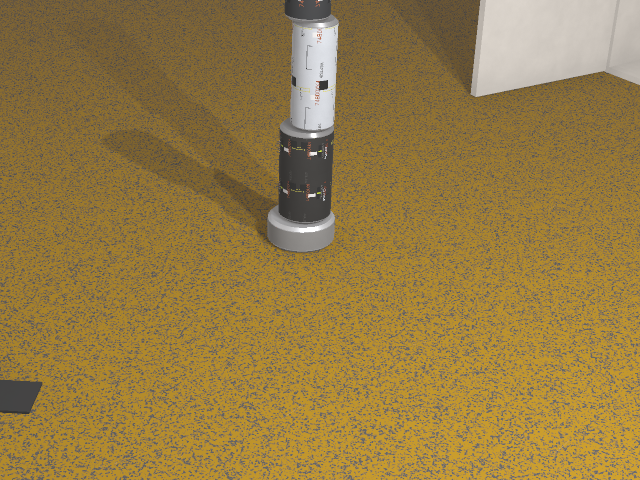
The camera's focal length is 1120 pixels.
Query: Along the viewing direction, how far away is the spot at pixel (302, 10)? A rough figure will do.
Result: 1.3 m.
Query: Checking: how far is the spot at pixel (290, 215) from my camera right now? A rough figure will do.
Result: 1.4 m.
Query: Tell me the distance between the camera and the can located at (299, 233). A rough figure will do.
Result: 1.4 m.
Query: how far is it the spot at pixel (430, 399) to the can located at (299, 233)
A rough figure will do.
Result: 0.3 m.
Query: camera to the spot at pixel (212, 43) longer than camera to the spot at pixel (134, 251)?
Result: Yes.
